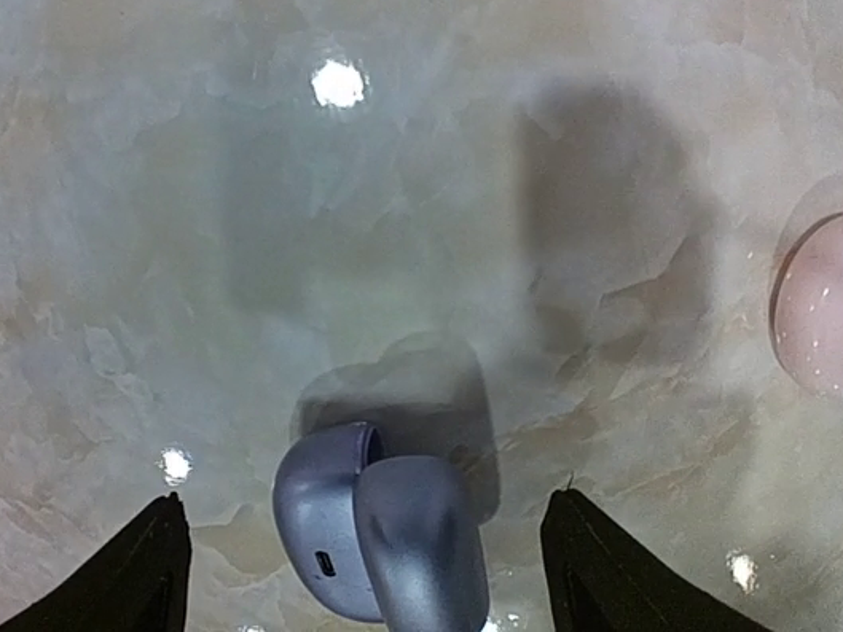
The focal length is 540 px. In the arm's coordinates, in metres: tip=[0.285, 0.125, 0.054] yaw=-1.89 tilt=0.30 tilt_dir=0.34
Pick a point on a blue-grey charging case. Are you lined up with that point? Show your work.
Blue-grey charging case: at (381, 545)
Where the gripper would land: (379, 477)
Offset right in the image ~ 0.002 m
Offset up in the image ~ -0.014 m
Image right, in the arm's axes = (cos(yaw), sin(yaw)) = (cos(-1.89), sin(-1.89)) = (-0.314, -0.949)
Image up, in the arm's axes = (-sin(yaw), cos(yaw)) = (0.949, -0.314)
Move = offset right * image right + offset up * image up = 0.002 * (-0.314, -0.949) + (-0.014) * (0.949, -0.314) = (-0.014, 0.002) m
Goal = tip + move = (0.285, 0.125) + (-0.014, 0.002) = (0.271, 0.127) m
Distance to move = sqrt((-0.014)**2 + 0.002**2) = 0.014 m
Lined up (within 0.02 m)? 0.014 < 0.02, so yes
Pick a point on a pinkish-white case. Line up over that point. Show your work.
Pinkish-white case: at (823, 306)
Where the gripper would land: (379, 477)
Offset right in the image ~ 0.113 m
Offset up in the image ~ 0.032 m
Image right, in the arm's axes = (cos(yaw), sin(yaw)) = (cos(-1.89), sin(-1.89)) = (-0.314, -0.949)
Image up, in the arm's axes = (-sin(yaw), cos(yaw)) = (0.949, -0.314)
Move = offset right * image right + offset up * image up = 0.113 * (-0.314, -0.949) + 0.032 * (0.949, -0.314) = (-0.005, -0.117) m
Goal = tip + move = (0.285, 0.125) + (-0.005, -0.117) = (0.280, 0.008) m
Distance to move = sqrt((-0.005)**2 + (-0.117)**2) = 0.117 m
Lined up before moving (within 0.02 m)? 0.117 >= 0.02, so no
